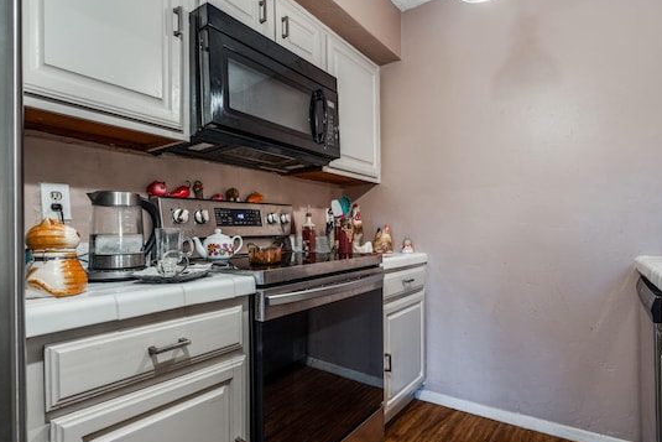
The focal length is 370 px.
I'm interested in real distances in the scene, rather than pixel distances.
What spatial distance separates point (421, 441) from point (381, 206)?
1.29 metres

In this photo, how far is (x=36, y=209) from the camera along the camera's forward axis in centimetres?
118

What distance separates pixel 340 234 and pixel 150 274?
0.96 metres

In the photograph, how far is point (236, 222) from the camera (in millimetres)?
1707

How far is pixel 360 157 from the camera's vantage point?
6.92 feet

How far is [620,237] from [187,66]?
1.89 metres

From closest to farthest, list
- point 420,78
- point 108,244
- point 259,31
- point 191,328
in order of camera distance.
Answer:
point 191,328
point 108,244
point 259,31
point 420,78

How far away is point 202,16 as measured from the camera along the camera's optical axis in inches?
50.2

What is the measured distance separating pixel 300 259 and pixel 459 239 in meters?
0.98

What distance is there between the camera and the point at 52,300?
78 cm

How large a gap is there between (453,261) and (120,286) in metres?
1.64

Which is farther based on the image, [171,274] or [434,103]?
[434,103]

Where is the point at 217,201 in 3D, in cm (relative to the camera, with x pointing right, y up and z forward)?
(-49, 8, 164)

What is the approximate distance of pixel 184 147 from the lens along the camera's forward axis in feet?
4.69

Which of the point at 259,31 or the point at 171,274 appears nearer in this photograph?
the point at 171,274

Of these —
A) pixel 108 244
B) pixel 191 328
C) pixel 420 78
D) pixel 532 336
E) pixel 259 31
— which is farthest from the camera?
pixel 420 78

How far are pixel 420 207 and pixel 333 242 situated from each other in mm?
546

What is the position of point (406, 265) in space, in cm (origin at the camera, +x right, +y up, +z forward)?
(39, -23, 191)

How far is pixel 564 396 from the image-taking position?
172 cm

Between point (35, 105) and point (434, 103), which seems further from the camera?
point (434, 103)

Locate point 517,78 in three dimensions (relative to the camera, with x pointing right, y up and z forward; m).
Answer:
(0.94, 0.71, 1.86)

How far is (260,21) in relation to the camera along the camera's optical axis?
1.52m

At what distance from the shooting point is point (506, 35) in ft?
6.23
